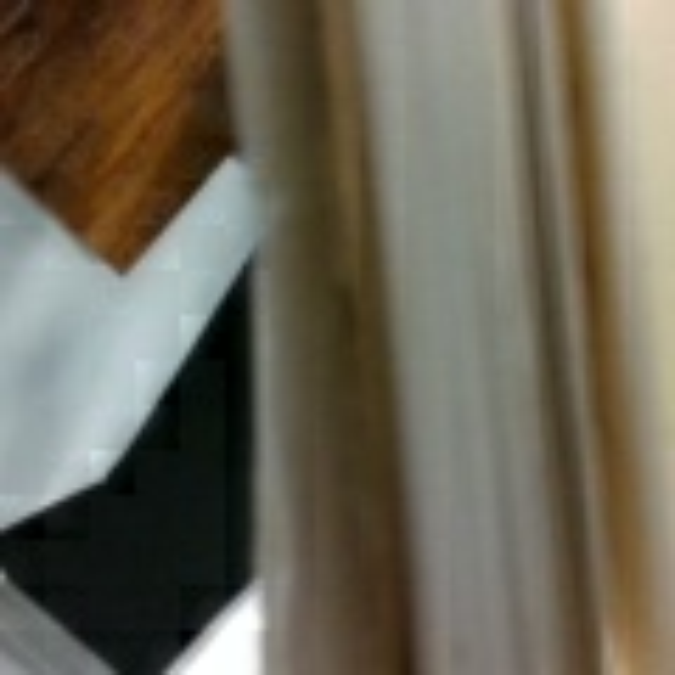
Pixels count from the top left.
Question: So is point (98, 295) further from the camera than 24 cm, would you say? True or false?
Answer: True.

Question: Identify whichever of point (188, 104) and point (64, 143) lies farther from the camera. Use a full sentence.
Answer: Of point (188, 104) and point (64, 143), the more remote from the camera is point (188, 104).

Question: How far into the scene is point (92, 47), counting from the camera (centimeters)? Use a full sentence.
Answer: Looking through the camera, point (92, 47) is about 24.9 cm away.

